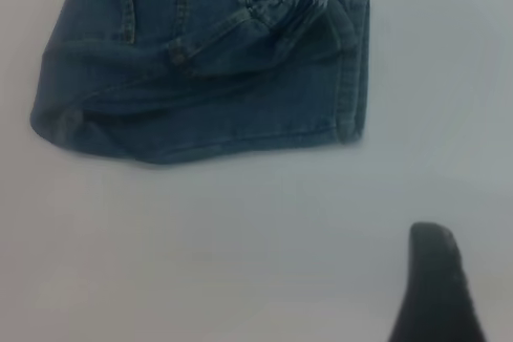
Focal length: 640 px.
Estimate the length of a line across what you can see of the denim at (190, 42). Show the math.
Real size ≈ 26.2 cm
Opposite edges: (54, 27), (367, 62)
Size in the image = √((367 - 54)² + (62 - 27)²) = 315 px
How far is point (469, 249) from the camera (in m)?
0.448
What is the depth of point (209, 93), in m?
0.506
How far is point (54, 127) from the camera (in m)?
0.500
